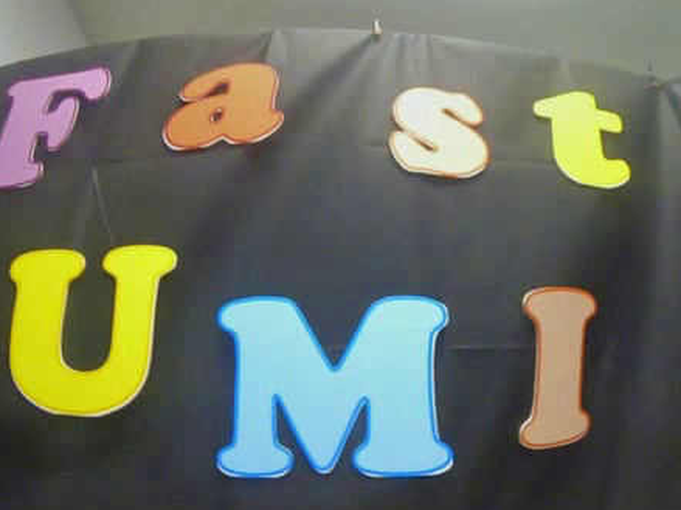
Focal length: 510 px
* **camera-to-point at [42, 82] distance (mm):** 911
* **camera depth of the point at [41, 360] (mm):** 731
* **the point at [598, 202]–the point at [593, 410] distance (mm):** 464
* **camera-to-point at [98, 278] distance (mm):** 785
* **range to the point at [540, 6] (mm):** 1054
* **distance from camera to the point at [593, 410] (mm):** 782
